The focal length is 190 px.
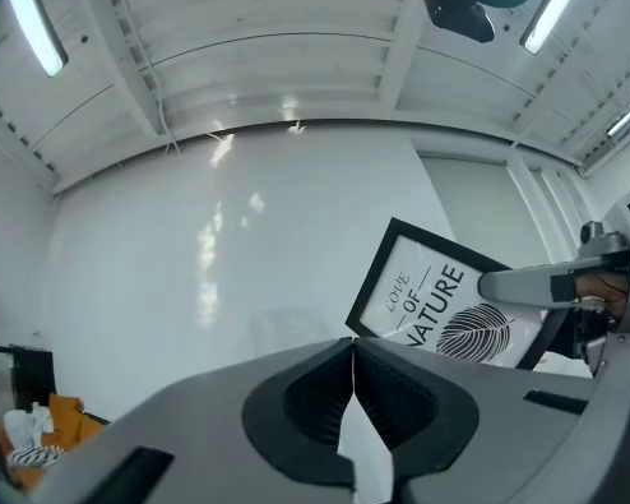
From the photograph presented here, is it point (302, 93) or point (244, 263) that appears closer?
point (244, 263)

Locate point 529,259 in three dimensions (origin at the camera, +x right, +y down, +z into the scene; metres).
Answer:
(2.080, 0.096, 1.186)

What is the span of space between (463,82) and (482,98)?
0.367 metres

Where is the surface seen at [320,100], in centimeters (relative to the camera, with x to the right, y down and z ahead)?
(0.3, -128.4, 138.1)

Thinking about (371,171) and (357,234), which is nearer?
(357,234)

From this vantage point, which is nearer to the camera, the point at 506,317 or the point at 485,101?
the point at 506,317

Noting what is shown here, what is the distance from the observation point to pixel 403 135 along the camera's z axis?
1.452 metres

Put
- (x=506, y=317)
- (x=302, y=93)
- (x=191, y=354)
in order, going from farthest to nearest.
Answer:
1. (x=302, y=93)
2. (x=191, y=354)
3. (x=506, y=317)

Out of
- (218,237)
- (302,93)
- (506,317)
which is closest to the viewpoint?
(506,317)

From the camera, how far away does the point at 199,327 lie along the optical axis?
0.979 meters

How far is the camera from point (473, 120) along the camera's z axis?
1337mm

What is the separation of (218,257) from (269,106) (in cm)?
125.3

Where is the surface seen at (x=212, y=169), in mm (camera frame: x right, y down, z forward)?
(-795, -615, 1350)

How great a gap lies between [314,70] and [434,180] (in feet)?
4.544

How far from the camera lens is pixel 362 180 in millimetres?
1268

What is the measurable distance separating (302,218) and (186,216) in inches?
31.59

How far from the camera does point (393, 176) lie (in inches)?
50.41

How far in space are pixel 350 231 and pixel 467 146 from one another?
68.50 inches

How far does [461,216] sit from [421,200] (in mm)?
516

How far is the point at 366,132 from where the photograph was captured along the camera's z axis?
145.9 cm

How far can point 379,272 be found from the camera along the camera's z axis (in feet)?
0.715

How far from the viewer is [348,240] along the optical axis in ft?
3.669

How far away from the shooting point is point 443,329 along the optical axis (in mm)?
163
